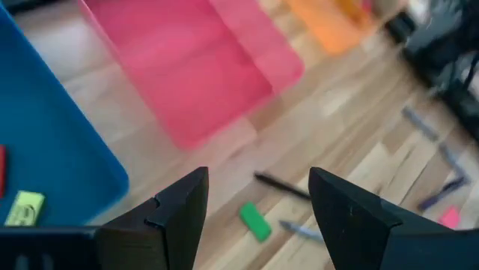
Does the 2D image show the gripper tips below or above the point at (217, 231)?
above
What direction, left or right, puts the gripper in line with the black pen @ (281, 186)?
right
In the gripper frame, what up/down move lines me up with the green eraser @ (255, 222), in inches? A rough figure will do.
6 down
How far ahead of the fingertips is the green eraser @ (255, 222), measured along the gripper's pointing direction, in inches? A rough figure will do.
6
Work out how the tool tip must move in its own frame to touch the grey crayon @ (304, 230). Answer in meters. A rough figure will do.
0.07 right; 0.17 down; 0.16 forward
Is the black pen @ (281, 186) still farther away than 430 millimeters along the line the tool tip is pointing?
nope
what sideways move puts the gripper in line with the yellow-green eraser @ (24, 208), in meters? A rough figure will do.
0.22 left
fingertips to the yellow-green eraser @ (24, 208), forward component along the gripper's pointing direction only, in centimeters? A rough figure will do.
9
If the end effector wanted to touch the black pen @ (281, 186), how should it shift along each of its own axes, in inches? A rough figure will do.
2 right; 5 down; 7 forward
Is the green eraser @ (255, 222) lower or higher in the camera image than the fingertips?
lower
